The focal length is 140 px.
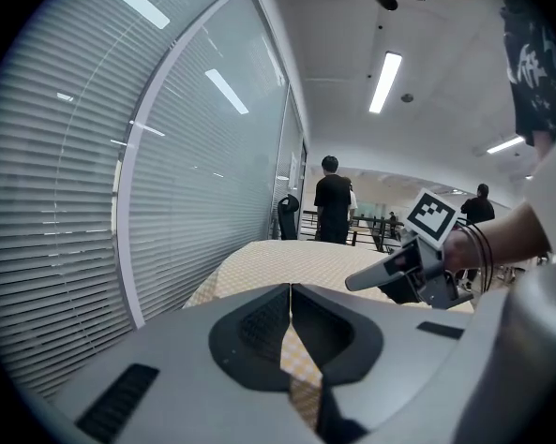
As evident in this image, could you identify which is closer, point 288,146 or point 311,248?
point 311,248

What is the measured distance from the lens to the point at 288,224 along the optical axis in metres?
1.323

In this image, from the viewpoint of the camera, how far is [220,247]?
2.270 feet

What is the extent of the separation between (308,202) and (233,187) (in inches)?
130.59

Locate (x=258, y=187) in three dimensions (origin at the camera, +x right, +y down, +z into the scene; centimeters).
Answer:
(-14.1, -24.3, 98.6)

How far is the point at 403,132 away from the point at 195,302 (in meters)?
4.532

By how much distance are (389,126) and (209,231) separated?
164.60 inches

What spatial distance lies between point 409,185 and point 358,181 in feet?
5.539

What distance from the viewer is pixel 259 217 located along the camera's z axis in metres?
1.080

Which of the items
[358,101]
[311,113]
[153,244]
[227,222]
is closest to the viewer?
[153,244]

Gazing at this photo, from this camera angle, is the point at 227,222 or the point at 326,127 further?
the point at 326,127

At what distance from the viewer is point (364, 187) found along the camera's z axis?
12.361ft

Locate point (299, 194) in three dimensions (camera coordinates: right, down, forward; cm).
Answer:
(46.2, -59.6, 298.3)

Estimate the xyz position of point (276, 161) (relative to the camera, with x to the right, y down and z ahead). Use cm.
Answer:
(-2.0, -54.9, 121.9)

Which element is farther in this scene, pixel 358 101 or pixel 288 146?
pixel 358 101

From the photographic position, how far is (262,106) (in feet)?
2.675

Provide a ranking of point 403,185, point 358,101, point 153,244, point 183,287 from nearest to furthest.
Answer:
point 153,244 < point 183,287 < point 358,101 < point 403,185

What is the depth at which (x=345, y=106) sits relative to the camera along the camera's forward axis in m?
2.374

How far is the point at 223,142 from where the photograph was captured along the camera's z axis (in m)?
0.578

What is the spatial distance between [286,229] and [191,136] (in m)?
0.989

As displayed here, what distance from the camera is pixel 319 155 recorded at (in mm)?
3061

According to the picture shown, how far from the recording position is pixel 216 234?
64.7 centimetres

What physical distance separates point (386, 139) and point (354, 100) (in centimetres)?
121.2
